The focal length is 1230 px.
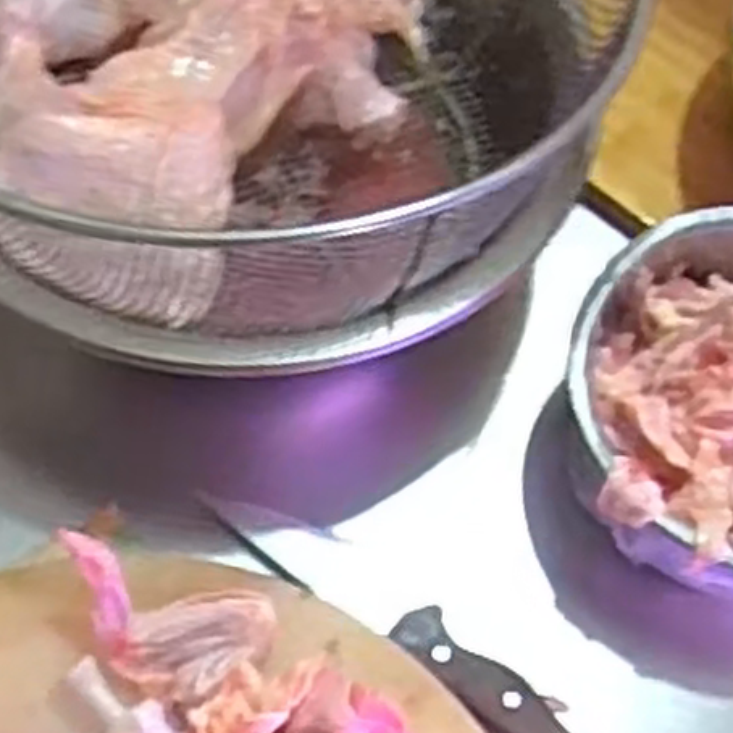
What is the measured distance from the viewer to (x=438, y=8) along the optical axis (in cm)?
74.9

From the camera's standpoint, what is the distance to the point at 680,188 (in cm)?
77.3

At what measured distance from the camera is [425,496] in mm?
849

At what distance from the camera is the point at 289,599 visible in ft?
1.993

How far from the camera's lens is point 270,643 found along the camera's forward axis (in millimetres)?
585

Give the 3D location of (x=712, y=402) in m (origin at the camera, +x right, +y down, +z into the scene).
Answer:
(0.170, 0.019, 0.621)

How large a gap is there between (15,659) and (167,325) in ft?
0.590

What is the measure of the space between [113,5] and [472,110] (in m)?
0.213

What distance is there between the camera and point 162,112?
0.625 meters

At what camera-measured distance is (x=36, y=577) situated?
0.605 meters

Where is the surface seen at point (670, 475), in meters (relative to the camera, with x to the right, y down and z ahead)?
(0.147, 0.054, 0.604)

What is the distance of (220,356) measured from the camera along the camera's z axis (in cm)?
60.5

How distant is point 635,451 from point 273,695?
0.211 m

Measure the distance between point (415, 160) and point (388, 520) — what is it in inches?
9.96

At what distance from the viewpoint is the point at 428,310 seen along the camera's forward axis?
0.619 metres

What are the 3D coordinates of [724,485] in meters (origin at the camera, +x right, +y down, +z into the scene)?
(0.173, 0.058, 0.608)
